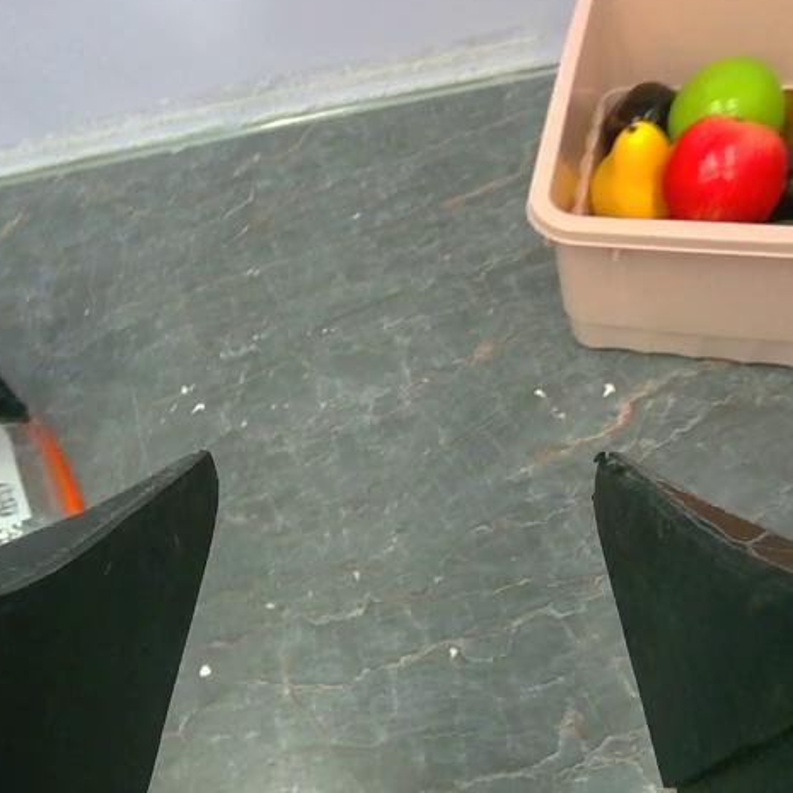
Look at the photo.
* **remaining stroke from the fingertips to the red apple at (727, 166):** 29 cm
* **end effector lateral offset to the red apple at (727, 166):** 20 cm right
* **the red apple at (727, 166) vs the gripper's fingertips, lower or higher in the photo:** higher
